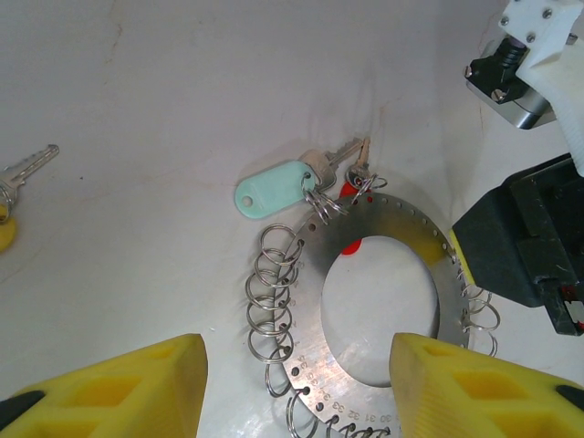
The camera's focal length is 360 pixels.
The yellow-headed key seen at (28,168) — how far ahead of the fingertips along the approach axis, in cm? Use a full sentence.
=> Looking down the gripper's axis, the fingertips are behind the yellow-headed key seen at (28,168) by 7.5 centimeters.
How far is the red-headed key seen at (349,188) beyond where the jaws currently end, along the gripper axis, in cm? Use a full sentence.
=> Along the tool axis, the red-headed key seen at (349,188) sits beyond the tool tip by 13.7 centimeters.
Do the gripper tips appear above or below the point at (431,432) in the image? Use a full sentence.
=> The gripper tips appear above the point at (431,432) in the image.
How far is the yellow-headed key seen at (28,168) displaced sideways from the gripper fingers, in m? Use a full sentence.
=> The lateral offset of the yellow-headed key seen at (28,168) from the gripper fingertips is 0.114 meters left.
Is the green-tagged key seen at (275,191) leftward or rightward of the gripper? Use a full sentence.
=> For alignment with the green-tagged key seen at (275,191), the direction of travel is left.
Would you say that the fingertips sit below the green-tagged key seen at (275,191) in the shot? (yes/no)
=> Yes.
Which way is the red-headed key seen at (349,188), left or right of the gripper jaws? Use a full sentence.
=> From the hand's current position, the red-headed key seen at (349,188) is to the right.
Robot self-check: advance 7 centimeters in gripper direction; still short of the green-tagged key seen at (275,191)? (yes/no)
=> yes
